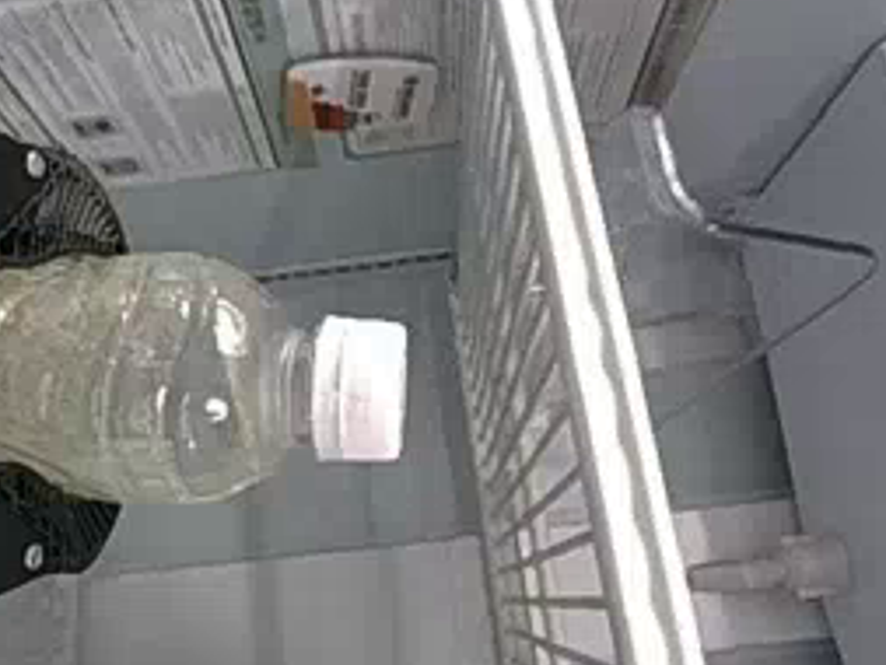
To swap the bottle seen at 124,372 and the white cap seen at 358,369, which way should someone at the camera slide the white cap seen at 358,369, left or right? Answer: left
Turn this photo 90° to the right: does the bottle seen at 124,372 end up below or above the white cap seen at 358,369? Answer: above
